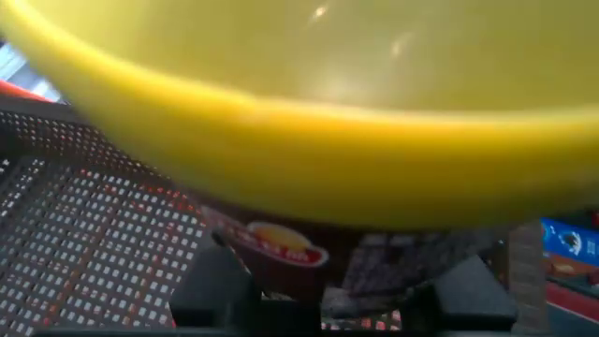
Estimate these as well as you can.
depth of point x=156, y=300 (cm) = 26.6
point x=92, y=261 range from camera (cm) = 29.0
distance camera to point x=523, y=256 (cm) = 17.0
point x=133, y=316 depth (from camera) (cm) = 26.2
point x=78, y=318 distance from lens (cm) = 26.9
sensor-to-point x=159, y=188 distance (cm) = 31.8
